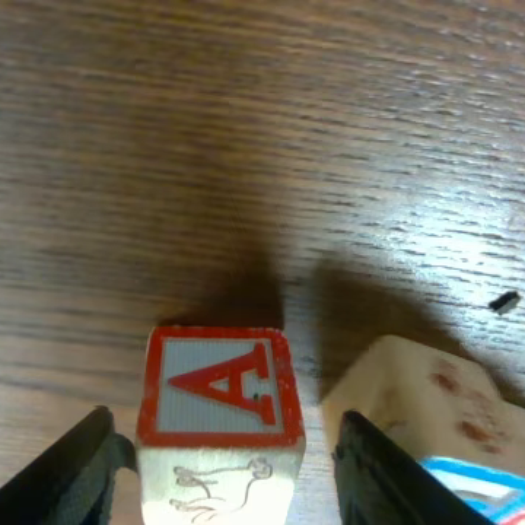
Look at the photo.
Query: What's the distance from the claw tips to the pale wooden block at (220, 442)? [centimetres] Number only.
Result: 1.4
